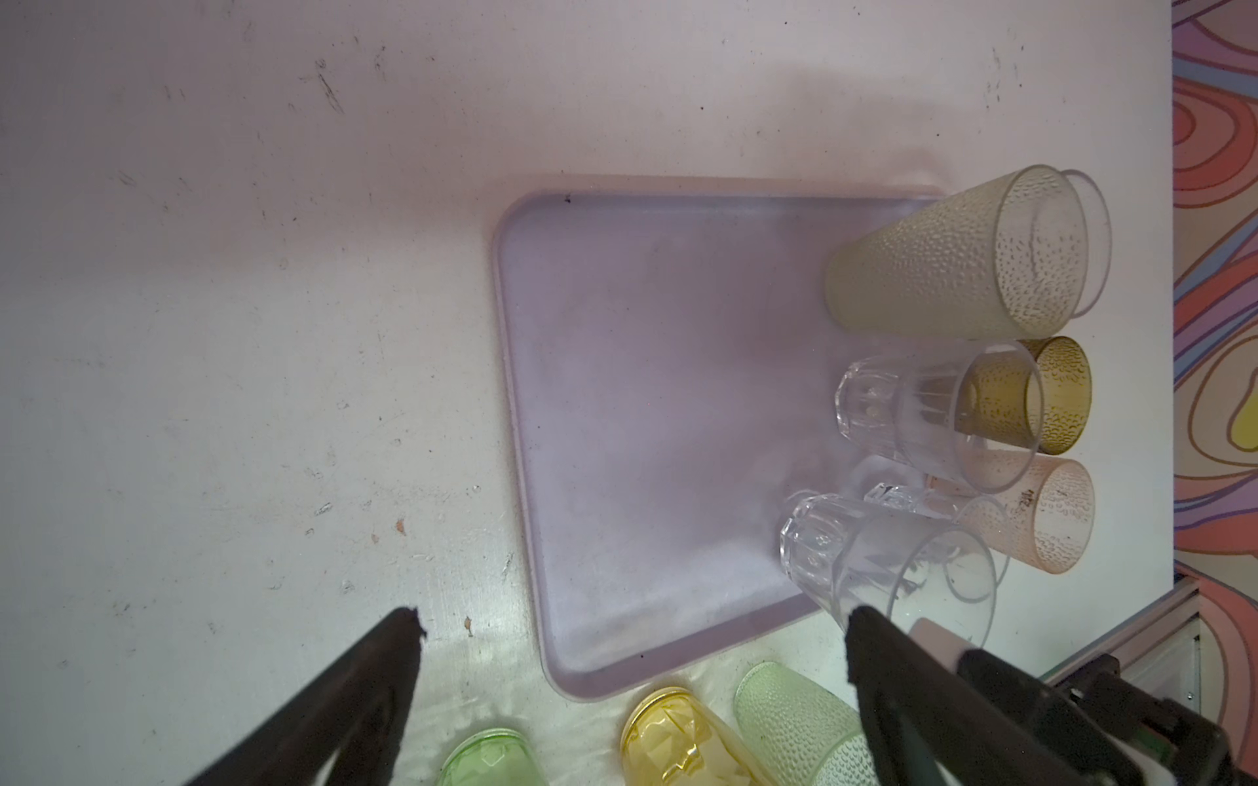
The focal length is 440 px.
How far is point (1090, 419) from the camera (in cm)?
45.3
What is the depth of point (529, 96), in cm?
23.5
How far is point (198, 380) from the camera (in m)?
0.191
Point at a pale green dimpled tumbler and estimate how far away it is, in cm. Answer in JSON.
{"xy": [797, 724], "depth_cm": 25.8}
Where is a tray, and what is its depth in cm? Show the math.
Location: (679, 353)
Opposite edges: (703, 656), (711, 196)
Span in pixels = sqrt((711 - 703)**2 + (656 - 196)**2) = 460 px
Physical span ~ 27.3 cm
Distance from the camera = focal length * physical span / span in pixels = 440 * 27.3 / 460 = 26.1 cm
